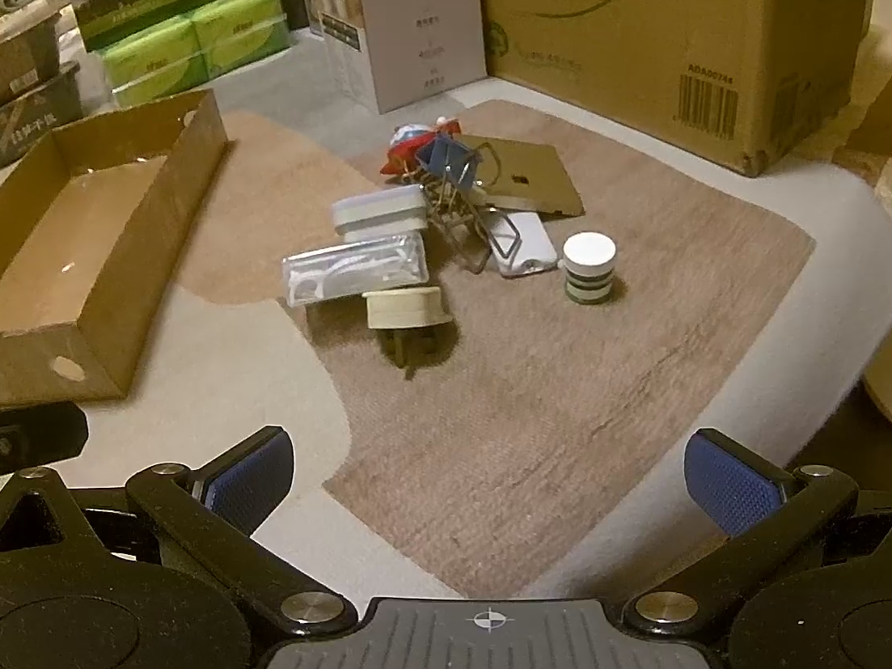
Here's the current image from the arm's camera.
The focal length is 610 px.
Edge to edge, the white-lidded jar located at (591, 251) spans 3 cm.
